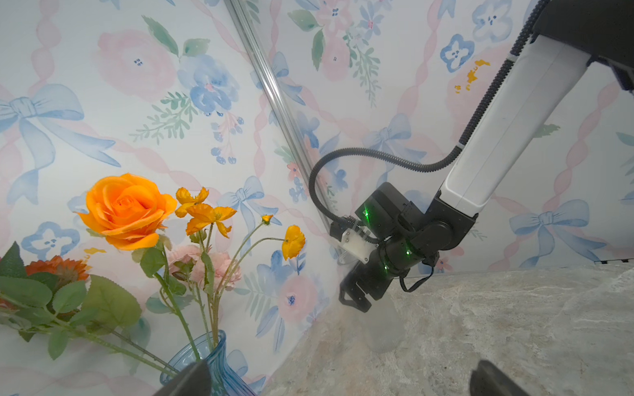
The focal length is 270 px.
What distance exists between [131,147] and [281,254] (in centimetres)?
41.0

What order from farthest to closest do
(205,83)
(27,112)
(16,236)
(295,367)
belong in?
(205,83), (295,367), (27,112), (16,236)

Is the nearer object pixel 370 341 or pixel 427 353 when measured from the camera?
pixel 427 353

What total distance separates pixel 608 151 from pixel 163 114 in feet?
2.956

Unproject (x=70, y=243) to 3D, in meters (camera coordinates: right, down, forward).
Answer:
(-0.408, 0.073, 0.488)

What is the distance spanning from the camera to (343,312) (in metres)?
0.736

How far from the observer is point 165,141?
634 millimetres

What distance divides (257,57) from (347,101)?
30.3 centimetres

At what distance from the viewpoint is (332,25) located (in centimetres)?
69.7

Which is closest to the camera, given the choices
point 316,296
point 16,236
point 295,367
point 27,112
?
point 16,236

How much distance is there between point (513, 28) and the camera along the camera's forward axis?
0.493m

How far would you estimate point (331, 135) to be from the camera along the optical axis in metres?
0.821

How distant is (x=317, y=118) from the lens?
32.64 inches

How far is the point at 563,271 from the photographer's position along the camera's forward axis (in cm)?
50.1

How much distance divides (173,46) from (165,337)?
0.604 meters

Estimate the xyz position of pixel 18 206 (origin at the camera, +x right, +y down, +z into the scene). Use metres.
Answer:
(-0.454, 0.015, 0.459)

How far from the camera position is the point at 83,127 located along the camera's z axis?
54.2cm

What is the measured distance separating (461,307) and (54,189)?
78.0cm

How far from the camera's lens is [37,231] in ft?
1.527

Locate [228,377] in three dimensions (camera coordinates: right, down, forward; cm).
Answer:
(-14.1, 27.2, 43.4)

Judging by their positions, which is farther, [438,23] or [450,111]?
[450,111]

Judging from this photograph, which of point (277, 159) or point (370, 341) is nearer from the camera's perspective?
point (370, 341)

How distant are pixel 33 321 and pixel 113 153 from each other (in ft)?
0.991
